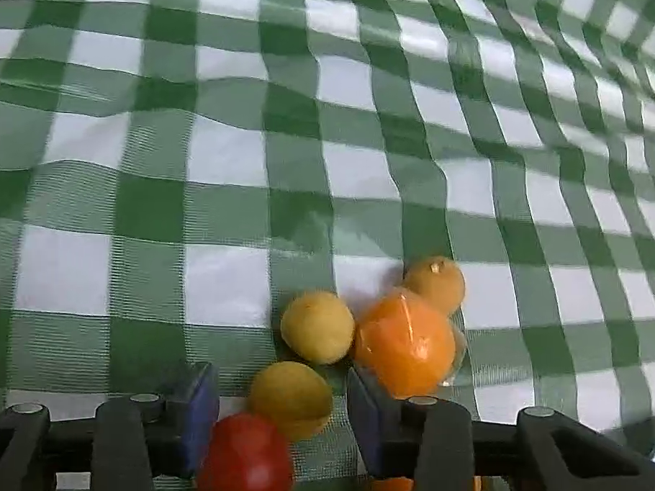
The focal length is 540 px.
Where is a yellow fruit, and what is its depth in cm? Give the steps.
Position in the image: (291, 399)
Opposite edges: (257, 372), (326, 425)
Span in pixels = √((326 − 257)² + (425 − 372)²) = 87 px
True span ≈ 2.9 cm
Depth = focal length × true span / span in pixels = 540 × 2.9 / 87 = 18.0 cm
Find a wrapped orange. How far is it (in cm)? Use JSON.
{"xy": [405, 353], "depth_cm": 18.2}
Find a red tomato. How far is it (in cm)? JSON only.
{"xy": [245, 466], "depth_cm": 14.8}
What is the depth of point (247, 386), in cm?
18.3
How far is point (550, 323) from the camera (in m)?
0.241
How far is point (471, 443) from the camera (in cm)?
8.4
